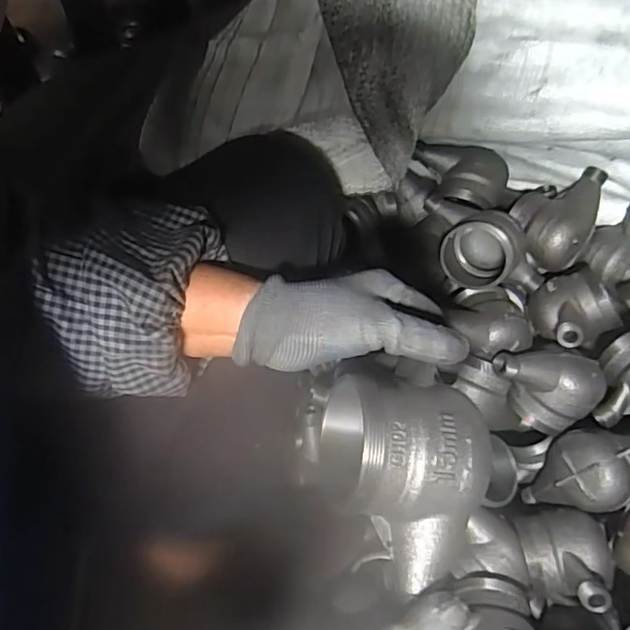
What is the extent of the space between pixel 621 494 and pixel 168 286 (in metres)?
0.508

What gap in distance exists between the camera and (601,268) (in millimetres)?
683

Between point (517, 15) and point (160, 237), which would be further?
point (517, 15)

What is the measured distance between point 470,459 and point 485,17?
1.341ft

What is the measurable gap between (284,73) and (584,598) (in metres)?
0.532

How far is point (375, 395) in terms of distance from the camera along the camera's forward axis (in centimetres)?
30.8

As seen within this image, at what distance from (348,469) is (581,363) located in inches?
10.57

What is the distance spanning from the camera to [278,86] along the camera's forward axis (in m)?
0.447

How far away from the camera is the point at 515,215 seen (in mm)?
673

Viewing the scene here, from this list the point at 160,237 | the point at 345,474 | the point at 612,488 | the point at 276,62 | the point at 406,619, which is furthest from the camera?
the point at 345,474

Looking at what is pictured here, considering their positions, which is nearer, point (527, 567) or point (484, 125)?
point (484, 125)

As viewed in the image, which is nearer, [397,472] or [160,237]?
[397,472]

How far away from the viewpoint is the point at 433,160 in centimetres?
68.5

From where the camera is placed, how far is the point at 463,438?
304 mm

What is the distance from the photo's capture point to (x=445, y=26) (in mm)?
315

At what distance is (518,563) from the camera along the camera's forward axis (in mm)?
586

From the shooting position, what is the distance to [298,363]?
344 mm

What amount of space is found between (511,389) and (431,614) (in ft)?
1.261

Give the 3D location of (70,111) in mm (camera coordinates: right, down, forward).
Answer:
(-195, -163, 434)

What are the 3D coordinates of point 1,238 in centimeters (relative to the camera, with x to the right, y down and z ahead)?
(-17.1, -4.2, 29.6)

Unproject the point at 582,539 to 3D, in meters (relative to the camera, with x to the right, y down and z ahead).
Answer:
(0.260, 0.219, 0.586)

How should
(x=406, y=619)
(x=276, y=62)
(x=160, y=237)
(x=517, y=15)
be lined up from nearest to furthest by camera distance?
(x=406, y=619) → (x=160, y=237) → (x=276, y=62) → (x=517, y=15)

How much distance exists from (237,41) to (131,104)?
4.22 inches
